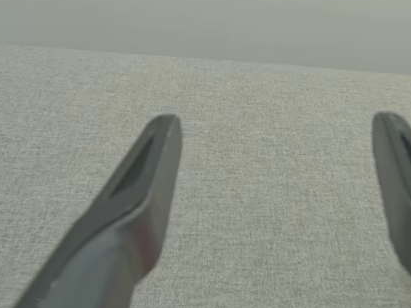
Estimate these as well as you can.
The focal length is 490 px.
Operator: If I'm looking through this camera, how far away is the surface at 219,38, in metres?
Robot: 0.692 meters.
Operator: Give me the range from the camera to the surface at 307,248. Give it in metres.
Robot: 0.271 meters.
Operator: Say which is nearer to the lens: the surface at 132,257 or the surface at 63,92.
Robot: The surface at 132,257.
